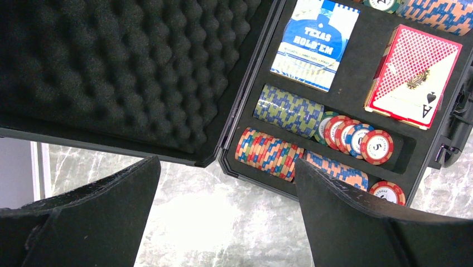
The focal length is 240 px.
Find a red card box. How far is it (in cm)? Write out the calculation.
Pixel: (415, 69)
Endpoints: (396, 119), (429, 34)
Span in pixels = √((429 - 396)² + (119 - 34)²) = 91 px
Actual span ≈ 9.2 cm
Depth = focal length · actual span / span in pixels = 240 · 9.2 / 91 = 24.3 cm
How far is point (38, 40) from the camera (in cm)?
14.4
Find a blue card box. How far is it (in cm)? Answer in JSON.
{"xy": [315, 41], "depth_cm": 24.7}
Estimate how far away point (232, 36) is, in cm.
25.5
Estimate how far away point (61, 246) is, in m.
0.066
